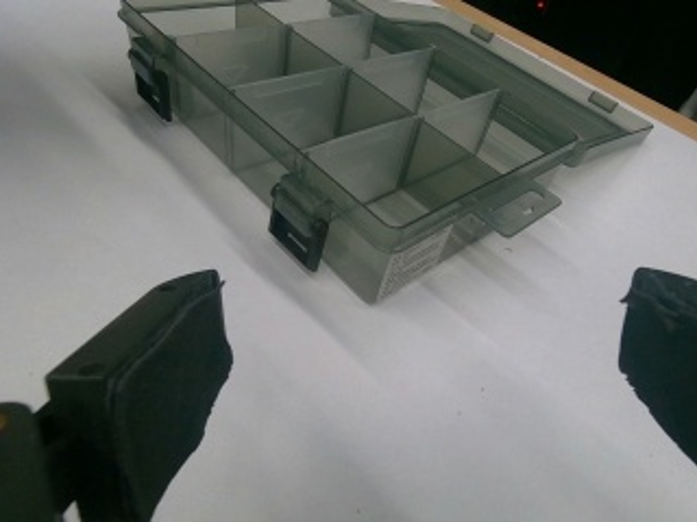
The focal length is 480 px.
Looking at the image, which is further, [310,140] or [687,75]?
[687,75]

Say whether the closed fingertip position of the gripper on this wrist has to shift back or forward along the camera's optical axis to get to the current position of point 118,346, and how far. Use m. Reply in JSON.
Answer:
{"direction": "back", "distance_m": 0.045}

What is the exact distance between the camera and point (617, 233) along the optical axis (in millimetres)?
241

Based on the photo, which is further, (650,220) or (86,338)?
(650,220)

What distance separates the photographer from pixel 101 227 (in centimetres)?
18.9

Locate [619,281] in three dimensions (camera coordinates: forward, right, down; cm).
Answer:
(21.5, 12.9, 1.0)

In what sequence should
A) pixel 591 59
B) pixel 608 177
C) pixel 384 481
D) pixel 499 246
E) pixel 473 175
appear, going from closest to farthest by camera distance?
pixel 384 481, pixel 473 175, pixel 499 246, pixel 608 177, pixel 591 59

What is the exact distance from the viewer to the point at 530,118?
0.231 meters

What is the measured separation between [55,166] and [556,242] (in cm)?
22.9

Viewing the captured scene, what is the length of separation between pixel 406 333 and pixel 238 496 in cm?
7.8

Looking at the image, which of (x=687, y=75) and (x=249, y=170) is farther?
(x=687, y=75)

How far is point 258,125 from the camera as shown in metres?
0.182

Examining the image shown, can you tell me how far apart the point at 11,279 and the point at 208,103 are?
0.101m

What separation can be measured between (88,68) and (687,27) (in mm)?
1674

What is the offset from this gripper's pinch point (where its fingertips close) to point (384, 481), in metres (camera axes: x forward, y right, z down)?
(0.027, -0.006, 0.059)

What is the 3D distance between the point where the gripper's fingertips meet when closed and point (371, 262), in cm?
5.6

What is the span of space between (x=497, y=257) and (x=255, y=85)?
0.129 metres

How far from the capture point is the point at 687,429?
7.3cm

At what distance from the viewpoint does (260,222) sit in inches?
8.03

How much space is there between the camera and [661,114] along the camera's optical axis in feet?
1.347

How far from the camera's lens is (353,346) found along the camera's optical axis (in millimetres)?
169

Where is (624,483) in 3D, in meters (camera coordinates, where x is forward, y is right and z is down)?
(0.147, 0.090, 0.073)

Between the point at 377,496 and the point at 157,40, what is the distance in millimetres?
206

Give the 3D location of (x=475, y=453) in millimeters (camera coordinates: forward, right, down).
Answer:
(148, 41, 61)

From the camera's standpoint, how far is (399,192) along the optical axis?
231 millimetres

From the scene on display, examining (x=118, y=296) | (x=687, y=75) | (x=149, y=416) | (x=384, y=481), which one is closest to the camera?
(x=149, y=416)

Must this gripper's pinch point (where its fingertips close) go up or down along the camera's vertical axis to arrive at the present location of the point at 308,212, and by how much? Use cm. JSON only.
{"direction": "up", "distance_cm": 2.4}
